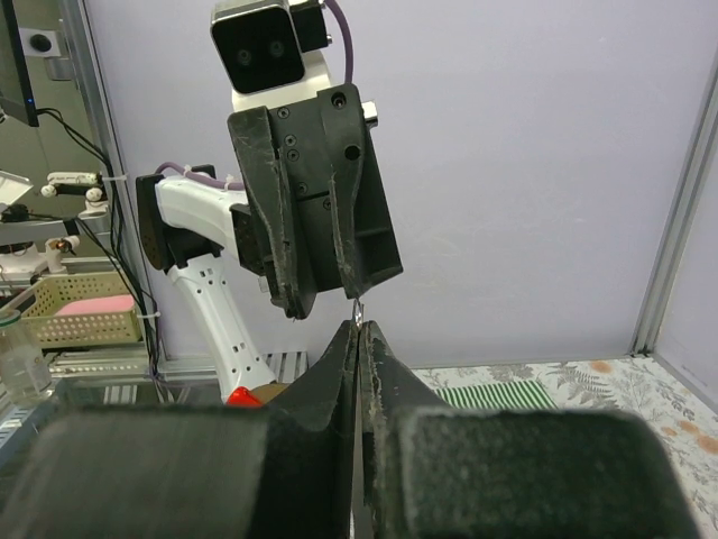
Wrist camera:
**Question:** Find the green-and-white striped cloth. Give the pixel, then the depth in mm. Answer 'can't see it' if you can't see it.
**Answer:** 494,395, 773 mm

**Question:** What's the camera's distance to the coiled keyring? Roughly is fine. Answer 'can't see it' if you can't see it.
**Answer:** can't see it

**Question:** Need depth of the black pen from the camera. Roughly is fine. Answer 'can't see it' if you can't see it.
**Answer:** can't see it

